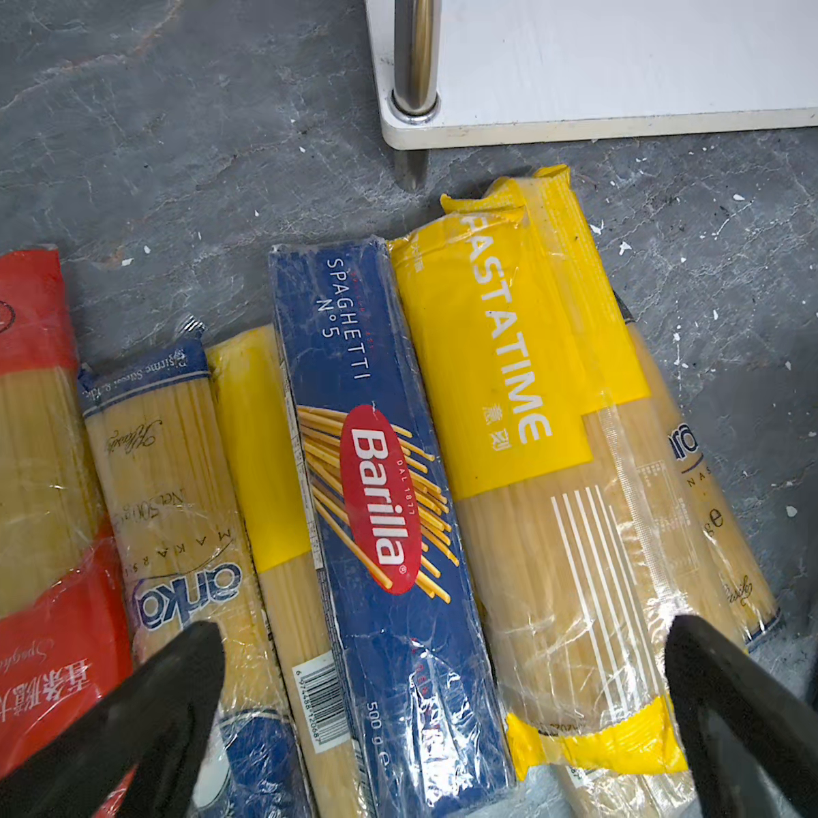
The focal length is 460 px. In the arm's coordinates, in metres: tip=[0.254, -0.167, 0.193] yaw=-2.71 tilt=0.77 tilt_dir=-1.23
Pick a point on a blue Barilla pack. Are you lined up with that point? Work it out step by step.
Blue Barilla pack: pixel (386, 543)
Where the gripper would land, going straight down: (420, 592)
Offset right in the image ≈ -0.015 m
Offset up in the image ≈ 0.019 m
Image right, in the arm's axes = (cos(yaw), sin(yaw)) = (cos(-2.71), sin(-2.71)) = (-0.908, -0.418)
Image up, in the arm's axes = (-sin(yaw), cos(yaw)) = (0.418, -0.908)
Move = offset right × image right + offset up × image up = -0.015 × (-0.908, -0.418) + 0.019 × (0.418, -0.908) = (0.022, -0.011) m
Goal = tip + move = (0.254, -0.167) + (0.022, -0.011) = (0.276, -0.178) m
Length of the move = √(0.022² + (-0.011)²) = 0.025 m
Lined up (within 0.02 m)? 0.025 ≥ 0.02, so no
